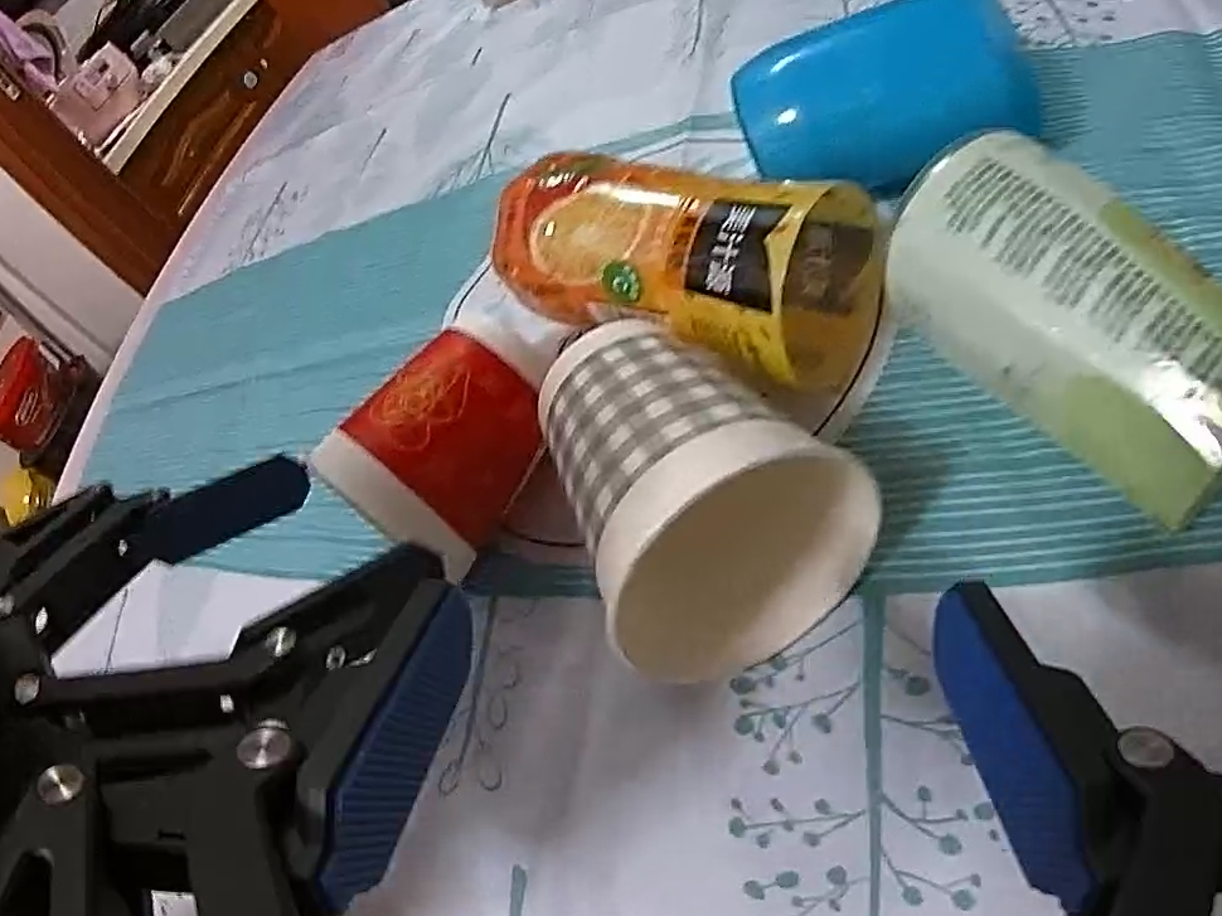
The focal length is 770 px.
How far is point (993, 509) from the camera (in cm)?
19.8
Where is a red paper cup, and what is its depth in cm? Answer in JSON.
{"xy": [436, 454], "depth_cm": 22.1}
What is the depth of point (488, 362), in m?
0.236
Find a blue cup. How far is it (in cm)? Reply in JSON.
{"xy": [863, 96], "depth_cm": 23.6}
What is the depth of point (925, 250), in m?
0.184
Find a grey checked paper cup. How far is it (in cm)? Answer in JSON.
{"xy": [731, 528], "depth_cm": 17.1}
